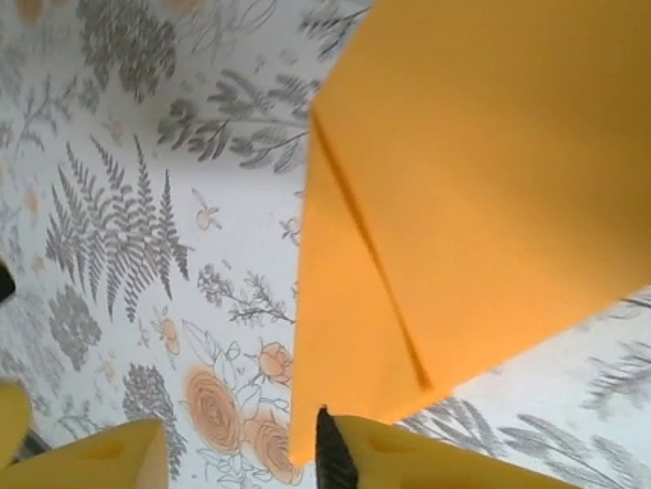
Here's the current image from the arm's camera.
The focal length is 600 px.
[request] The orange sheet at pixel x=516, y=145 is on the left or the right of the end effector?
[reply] right
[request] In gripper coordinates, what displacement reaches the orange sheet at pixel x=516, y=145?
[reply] right by 6.4 cm, up by 2.9 cm and forward by 6.2 cm
